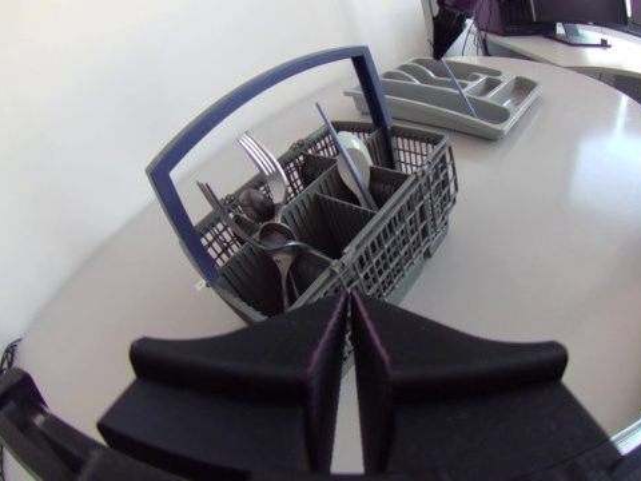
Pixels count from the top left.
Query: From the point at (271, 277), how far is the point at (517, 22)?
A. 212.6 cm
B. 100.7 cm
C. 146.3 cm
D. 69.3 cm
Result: C. 146.3 cm
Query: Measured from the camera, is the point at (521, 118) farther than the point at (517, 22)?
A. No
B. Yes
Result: A. No
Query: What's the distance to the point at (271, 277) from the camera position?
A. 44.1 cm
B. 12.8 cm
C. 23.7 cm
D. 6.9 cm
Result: C. 23.7 cm
